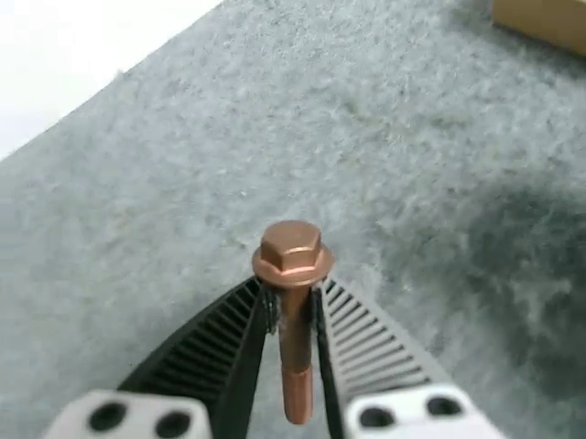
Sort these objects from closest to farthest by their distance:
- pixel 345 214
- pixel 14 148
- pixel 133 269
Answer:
pixel 345 214 < pixel 133 269 < pixel 14 148

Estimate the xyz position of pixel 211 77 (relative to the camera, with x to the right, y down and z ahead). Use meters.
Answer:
(-0.080, -0.139, 0.401)

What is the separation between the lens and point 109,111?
1.417 feet

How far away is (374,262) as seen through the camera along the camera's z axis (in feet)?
0.844

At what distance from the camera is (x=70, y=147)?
0.423 m

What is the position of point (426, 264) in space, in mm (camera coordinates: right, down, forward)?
(80, 27, 248)

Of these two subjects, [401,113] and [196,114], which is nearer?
[401,113]

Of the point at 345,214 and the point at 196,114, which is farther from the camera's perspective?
the point at 196,114

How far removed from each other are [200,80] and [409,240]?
265 millimetres

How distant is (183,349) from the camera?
9.5 centimetres

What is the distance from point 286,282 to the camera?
0.375ft

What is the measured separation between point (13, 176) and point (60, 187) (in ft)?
0.262

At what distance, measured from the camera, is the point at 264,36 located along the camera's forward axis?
40.6 cm

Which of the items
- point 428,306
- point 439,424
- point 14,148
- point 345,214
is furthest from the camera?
point 14,148

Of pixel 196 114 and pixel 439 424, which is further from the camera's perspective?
pixel 196 114

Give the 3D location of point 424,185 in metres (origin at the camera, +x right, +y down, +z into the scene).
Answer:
(0.087, -0.023, 0.273)

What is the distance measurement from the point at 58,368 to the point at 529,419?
0.304m

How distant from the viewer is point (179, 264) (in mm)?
306

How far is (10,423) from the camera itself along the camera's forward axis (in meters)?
0.297

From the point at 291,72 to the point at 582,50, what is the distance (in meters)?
0.219

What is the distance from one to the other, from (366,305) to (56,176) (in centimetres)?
39.8

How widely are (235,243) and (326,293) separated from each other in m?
0.190

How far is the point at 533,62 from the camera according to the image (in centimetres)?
29.7
